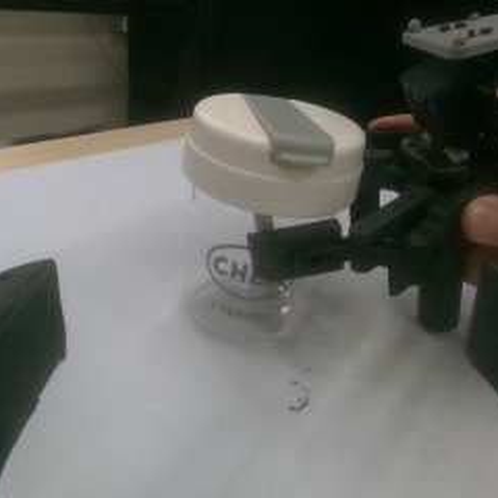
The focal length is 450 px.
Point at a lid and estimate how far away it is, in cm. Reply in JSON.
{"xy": [272, 150], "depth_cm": 17.3}
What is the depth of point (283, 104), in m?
0.222
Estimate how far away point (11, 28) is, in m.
1.467
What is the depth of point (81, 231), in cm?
31.9
